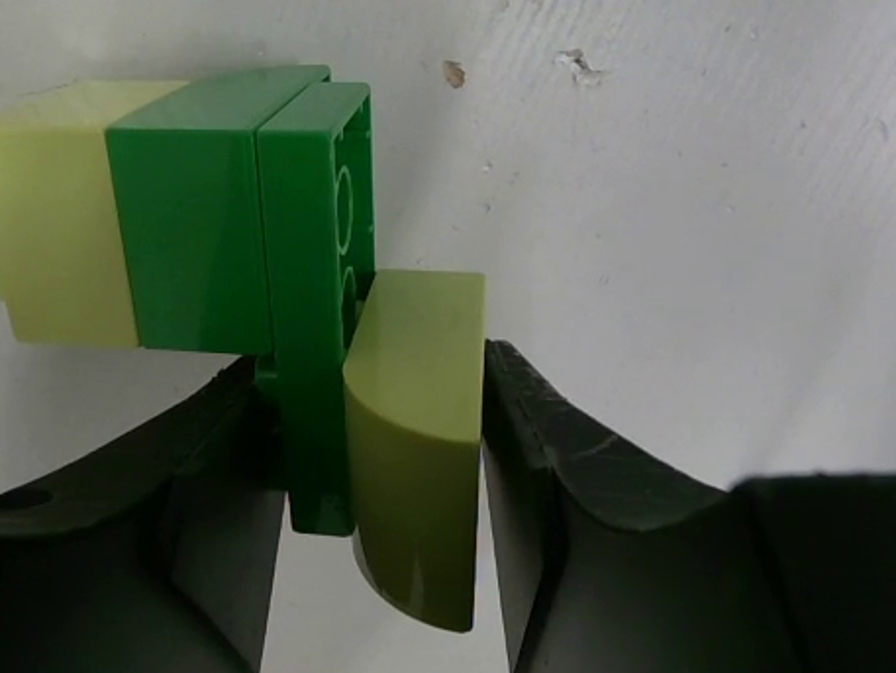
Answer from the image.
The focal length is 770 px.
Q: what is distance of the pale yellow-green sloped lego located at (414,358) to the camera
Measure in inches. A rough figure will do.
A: about 4 inches
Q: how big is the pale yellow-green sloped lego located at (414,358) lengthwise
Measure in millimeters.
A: about 54 millimeters
